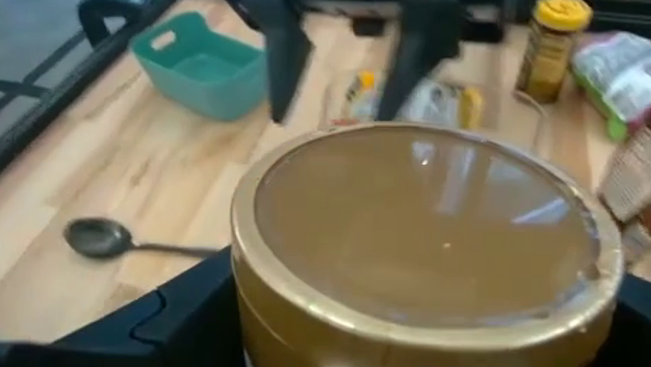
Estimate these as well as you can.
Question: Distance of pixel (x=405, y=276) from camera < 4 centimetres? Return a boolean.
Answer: false

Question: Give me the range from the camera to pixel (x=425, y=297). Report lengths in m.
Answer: 0.061 metres

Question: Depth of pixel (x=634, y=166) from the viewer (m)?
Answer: 0.322 metres

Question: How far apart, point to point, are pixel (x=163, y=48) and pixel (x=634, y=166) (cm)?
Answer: 51.1 centimetres

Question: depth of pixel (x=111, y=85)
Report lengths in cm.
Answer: 58.1 centimetres

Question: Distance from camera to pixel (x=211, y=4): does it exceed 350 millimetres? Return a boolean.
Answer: true

